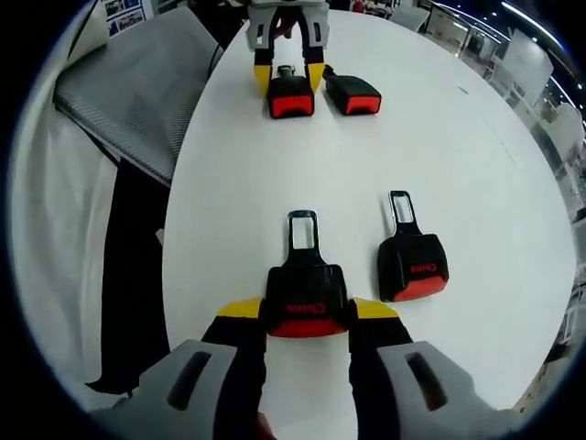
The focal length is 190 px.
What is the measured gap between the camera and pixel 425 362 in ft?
0.143

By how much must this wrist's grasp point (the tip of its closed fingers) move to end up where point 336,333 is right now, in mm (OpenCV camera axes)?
(19, 8, -23)

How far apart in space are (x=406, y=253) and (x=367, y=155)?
0.109 metres

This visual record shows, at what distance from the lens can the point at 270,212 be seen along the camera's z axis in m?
0.152

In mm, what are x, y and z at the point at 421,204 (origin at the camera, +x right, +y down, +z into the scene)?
(117, -14, 158)

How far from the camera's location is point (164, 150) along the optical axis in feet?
0.585

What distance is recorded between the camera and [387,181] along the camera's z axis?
16.7cm

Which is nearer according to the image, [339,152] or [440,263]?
[440,263]

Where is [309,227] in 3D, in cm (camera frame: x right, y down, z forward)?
(0.9, 0.6, 14.7)

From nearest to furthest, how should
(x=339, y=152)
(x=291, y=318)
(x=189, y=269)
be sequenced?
(x=291, y=318) → (x=189, y=269) → (x=339, y=152)

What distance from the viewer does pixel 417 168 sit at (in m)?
0.176

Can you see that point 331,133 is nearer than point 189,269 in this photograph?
No

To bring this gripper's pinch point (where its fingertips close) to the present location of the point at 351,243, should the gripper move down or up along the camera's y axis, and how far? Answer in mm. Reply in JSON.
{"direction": "up", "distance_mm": 44}

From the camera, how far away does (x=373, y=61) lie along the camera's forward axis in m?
0.313

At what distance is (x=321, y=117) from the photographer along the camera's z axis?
0.669 ft

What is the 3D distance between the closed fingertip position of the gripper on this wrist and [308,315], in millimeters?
23

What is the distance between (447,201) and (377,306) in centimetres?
15.0

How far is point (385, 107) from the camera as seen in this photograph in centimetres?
22.3

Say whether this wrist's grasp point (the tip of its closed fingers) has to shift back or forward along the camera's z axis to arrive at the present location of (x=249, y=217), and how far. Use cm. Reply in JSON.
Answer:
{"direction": "forward", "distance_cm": 2.5}

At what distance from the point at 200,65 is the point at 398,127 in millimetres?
416

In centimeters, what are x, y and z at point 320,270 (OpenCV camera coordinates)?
(1.5, 3.4, 12.3)

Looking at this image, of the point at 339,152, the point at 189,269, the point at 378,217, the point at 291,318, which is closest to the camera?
the point at 291,318

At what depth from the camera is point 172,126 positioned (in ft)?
0.651

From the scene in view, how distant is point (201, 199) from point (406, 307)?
191mm

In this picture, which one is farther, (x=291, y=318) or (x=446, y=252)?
(x=446, y=252)

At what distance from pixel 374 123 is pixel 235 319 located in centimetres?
24.1

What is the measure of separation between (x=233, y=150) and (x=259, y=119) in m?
0.055
